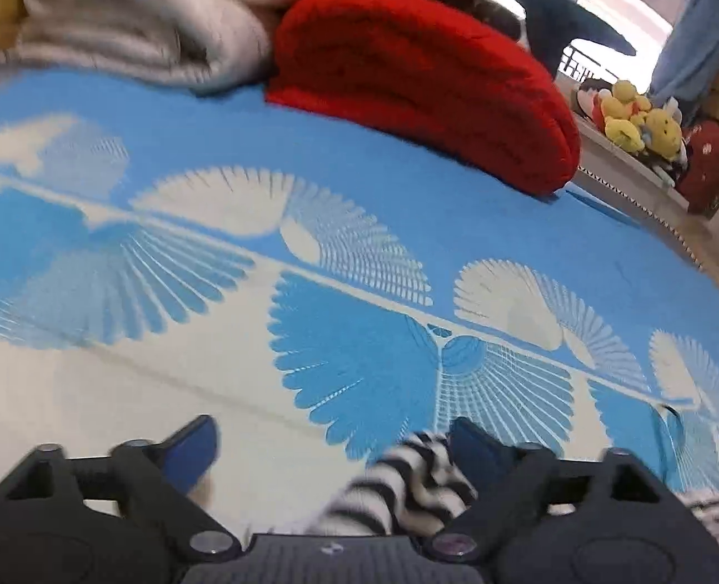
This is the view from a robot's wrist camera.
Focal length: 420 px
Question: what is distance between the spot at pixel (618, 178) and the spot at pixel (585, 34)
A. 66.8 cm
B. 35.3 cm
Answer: A

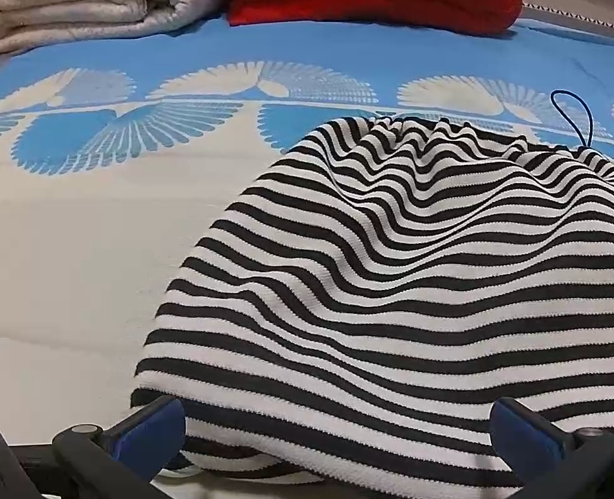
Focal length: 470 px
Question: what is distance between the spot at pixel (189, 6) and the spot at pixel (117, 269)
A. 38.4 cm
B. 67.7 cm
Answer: B

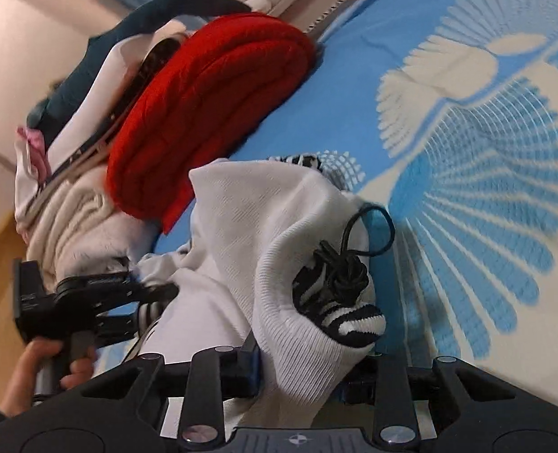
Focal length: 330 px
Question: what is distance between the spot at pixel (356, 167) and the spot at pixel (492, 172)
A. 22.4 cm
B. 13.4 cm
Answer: B

